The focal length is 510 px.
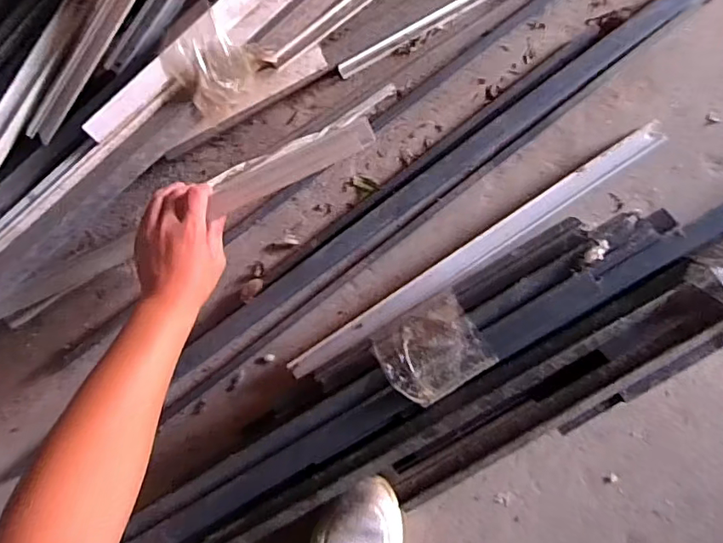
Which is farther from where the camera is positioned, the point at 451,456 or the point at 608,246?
the point at 451,456

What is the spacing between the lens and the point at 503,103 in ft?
1.995

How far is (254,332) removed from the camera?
0.646m

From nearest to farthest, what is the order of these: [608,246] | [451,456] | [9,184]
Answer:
1. [608,246]
2. [451,456]
3. [9,184]

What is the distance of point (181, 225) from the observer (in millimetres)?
535

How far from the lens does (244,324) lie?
2.112 ft

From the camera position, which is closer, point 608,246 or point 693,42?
point 608,246

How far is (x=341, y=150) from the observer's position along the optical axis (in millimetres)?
546

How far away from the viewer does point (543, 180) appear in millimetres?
617

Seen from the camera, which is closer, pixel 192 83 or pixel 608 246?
pixel 608 246

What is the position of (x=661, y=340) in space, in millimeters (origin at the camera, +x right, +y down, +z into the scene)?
(310, 72, 530)

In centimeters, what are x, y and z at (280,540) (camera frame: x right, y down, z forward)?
(-11.3, 37.4, 71.1)

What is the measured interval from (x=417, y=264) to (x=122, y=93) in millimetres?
388

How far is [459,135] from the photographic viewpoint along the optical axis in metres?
0.619

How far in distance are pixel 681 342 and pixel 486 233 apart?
0.232 m

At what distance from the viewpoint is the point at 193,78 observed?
56.2cm

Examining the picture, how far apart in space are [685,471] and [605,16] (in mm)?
545

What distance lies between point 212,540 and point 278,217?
39.6 centimetres

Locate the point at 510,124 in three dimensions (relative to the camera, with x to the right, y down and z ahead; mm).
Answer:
(178, -175, 612)

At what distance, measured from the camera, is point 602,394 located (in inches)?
21.04

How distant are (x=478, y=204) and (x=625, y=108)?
8.01 inches

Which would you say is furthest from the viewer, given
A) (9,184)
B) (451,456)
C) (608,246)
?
(9,184)

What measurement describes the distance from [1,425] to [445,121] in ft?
2.400
